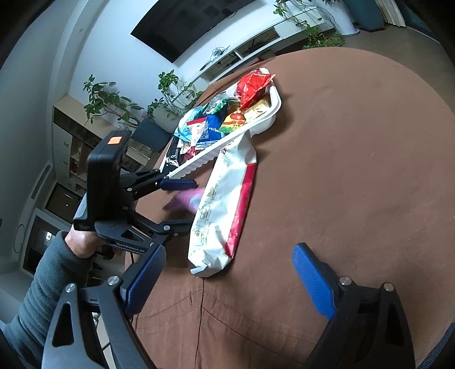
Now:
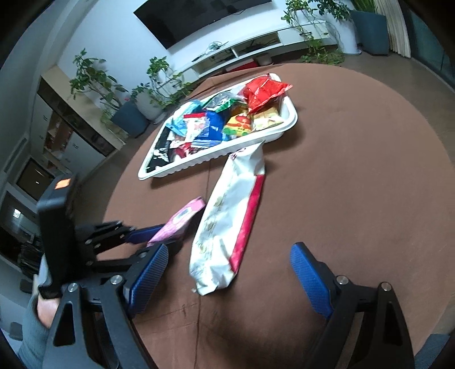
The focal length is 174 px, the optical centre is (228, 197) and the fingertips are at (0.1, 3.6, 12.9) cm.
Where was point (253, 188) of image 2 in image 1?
[244, 176]
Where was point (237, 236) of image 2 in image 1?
[232, 222]
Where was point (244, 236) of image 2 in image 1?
[238, 221]
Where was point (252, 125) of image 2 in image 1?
[245, 119]
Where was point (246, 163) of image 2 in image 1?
[236, 154]
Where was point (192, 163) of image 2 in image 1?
[198, 164]
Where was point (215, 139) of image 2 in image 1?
[215, 139]
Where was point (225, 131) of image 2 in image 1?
[222, 130]
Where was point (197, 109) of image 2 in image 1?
[198, 115]
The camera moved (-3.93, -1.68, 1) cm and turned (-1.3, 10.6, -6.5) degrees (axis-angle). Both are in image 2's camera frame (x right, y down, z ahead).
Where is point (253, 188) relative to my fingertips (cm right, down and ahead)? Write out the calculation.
In image 1: (244, 176)
Lens distortion: small
Without the rotation = (244, 176) rotated by (1.3, -10.6, 6.5) degrees = (214, 172)
Shift in x = 214 - 253 = -39 px
Pixels from centre = 214 - 228 = -14 px
Depth = (focal length * move right - pixels from centre * move ahead) / shift = (174 * (-3.93) - (-14) * 1) / (-39) = (-683.82 - (-14)) / (-39) = -669.82 / (-39) = 17.2 cm
Right of the camera = (x - centre x) * depth / focal length = (253 - 228) * 17.2 / 174 = 2.5 cm
Down from the camera = (y - centre y) * depth / focal length = (188 - 197) * 17.2 / 174 = -0.9 cm
From the fingertips = (right, down, depth) - fingertips = (2.5, -0.9, 17.2) - (0.1, 3.6, 12.9) = (2.4, -4.5, 4.3) cm
Between the fingers? no
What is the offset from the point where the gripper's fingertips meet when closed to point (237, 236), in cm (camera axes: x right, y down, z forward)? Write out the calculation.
In image 1: (232, 222)
Lens distortion: small
Without the rotation = (232, 222) rotated by (1.3, -10.6, 6.5) degrees = (197, 217)
Shift in x = 197 - 237 = -40 px
Pixels from centre = 197 - 228 = -31 px
Depth = (focal length * move right - pixels from centre * move ahead) / shift = (174 * (-3.93) - (-31) * 1) / (-40) = (-683.82 - (-31)) / (-40) = -652.82 / (-40) = 16.3 cm
Right of the camera = (x - centre x) * depth / focal length = (237 - 228) * 16.3 / 174 = 0.8 cm
Down from the camera = (y - centre y) * depth / focal length = (236 - 197) * 16.3 / 174 = 3.7 cm
From the fingertips = (right, down, depth) - fingertips = (0.8, 3.7, 16.3) - (0.1, 3.6, 12.9) = (0.7, 0.1, 3.4) cm
Between the fingers? no
